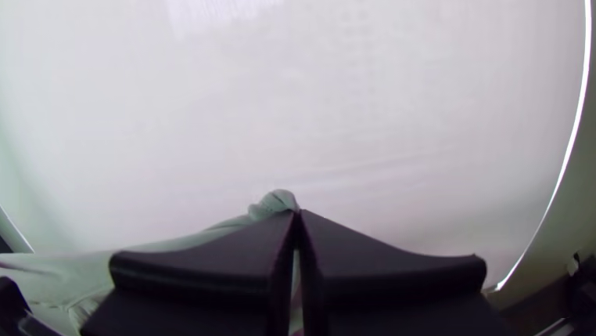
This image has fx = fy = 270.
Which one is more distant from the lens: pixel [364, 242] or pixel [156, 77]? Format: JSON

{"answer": "pixel [156, 77]"}

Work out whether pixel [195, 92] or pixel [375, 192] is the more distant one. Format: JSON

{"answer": "pixel [375, 192]"}

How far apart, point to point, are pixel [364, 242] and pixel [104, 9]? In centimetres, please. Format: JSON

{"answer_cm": 41.2}

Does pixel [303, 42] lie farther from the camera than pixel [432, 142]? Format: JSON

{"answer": false}

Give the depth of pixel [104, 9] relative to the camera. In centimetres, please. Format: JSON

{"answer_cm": 25.0}

